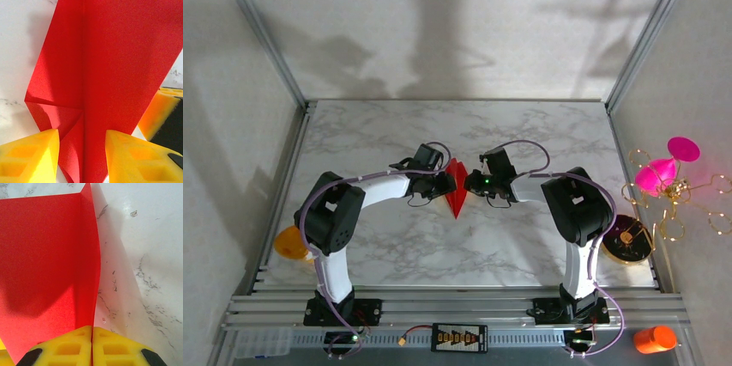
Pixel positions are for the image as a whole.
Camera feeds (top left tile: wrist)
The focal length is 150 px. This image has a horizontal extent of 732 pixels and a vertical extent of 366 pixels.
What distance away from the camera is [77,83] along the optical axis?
0.355 ft

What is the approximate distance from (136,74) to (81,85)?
0.141 feet

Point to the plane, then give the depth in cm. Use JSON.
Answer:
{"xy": [112, 76], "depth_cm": 9.1}

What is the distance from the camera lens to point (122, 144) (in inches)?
2.80

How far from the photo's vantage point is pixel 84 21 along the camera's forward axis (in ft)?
0.325

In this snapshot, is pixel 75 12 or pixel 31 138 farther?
pixel 75 12

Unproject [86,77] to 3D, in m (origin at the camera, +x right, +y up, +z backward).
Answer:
(-0.003, 0.010, -0.106)

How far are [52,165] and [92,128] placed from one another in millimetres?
42

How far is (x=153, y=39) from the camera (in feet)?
0.243

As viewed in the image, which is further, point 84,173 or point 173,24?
point 84,173

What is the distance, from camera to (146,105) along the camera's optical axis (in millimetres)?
85

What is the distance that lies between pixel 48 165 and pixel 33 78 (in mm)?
50

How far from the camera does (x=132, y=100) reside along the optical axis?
0.088 metres

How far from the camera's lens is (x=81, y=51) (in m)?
0.104

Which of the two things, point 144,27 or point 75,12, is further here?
point 75,12

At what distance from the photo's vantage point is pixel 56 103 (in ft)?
0.334

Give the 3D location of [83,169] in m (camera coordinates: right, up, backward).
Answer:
(-0.007, -0.065, -0.124)

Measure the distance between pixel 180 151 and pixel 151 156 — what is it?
0.145 ft
